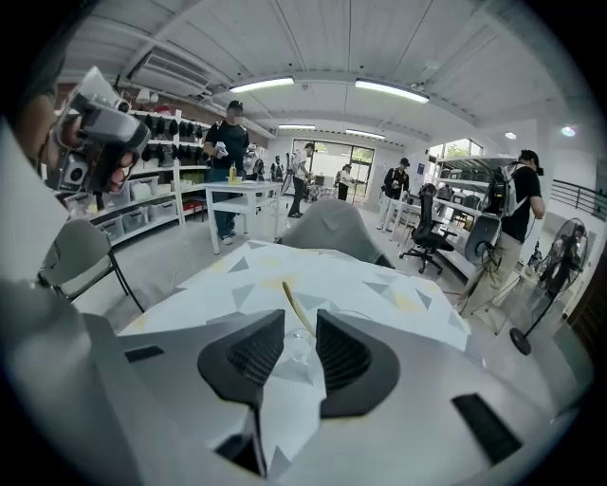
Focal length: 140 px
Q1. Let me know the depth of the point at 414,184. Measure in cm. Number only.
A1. 485.6

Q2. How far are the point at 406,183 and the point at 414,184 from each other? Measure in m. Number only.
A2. 3.500

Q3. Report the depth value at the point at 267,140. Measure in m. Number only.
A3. 4.960

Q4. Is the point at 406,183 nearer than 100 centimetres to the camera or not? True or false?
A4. False.

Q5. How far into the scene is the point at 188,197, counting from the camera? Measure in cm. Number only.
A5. 240.6

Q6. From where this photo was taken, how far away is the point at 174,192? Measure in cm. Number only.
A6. 200.5

